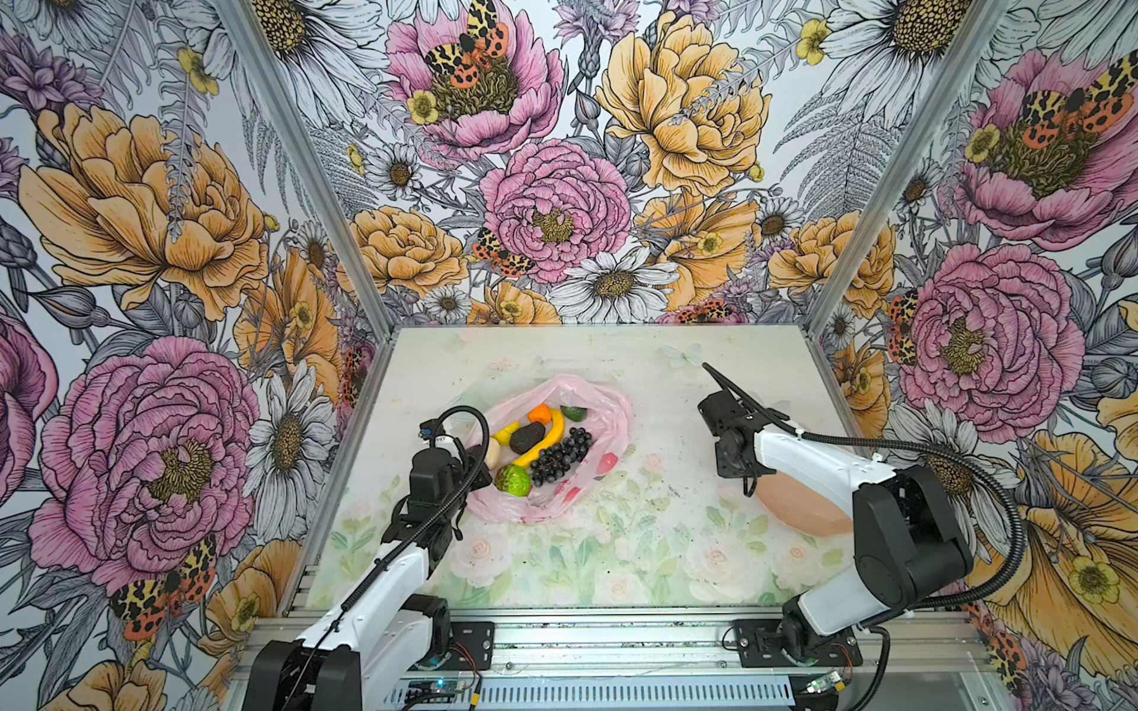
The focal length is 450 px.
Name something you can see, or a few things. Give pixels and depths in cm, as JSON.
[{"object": "dark green fake fruit", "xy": [577, 414], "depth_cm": 101.1}, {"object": "dark brown fake fruit", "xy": [525, 437], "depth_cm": 96.5}, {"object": "yellow fake lemon", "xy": [503, 436], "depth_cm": 96.4}, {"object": "dark fake grape bunch", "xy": [551, 464], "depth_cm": 93.0}, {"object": "yellow fake banana", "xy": [559, 422], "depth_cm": 101.2}]
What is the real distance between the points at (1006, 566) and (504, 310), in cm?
107.9
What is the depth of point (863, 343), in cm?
107.6
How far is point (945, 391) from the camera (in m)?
0.833
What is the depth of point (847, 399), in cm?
114.1
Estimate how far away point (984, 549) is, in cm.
75.7
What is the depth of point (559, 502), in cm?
85.4
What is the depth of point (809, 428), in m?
1.035
